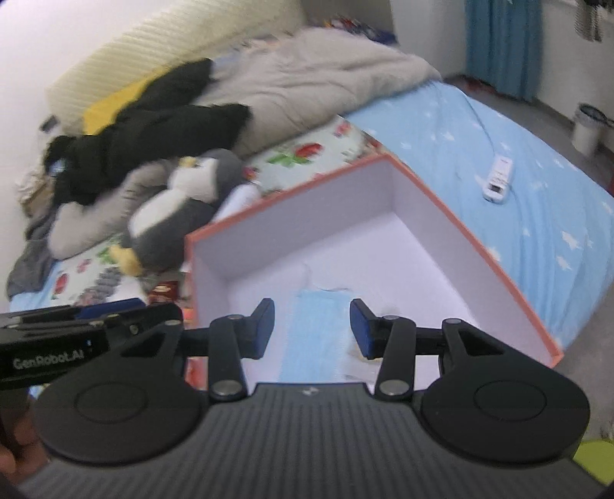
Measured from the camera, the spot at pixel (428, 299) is 34.3 centimeters away.
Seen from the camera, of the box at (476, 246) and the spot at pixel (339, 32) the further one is the spot at pixel (339, 32).
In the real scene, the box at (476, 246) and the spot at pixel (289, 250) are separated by 27.5 centimeters, point to point.
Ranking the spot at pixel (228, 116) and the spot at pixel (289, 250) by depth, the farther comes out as the spot at pixel (228, 116).
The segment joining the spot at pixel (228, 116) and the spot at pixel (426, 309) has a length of 53.2 centimeters.
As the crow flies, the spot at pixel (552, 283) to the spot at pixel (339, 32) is 121.0 centimeters.
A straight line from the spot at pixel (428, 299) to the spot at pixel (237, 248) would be 27.3 centimeters long.
